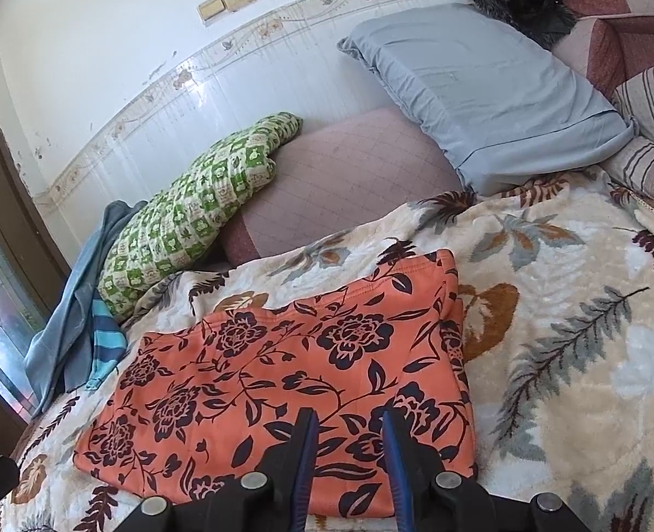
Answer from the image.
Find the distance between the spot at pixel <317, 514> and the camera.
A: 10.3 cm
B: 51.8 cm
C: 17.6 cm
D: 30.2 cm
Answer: C: 17.6 cm
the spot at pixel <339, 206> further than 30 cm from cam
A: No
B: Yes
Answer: B: Yes
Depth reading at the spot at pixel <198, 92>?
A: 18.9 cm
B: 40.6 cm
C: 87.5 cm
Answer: C: 87.5 cm
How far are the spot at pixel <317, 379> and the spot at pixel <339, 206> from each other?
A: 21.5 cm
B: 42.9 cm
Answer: B: 42.9 cm
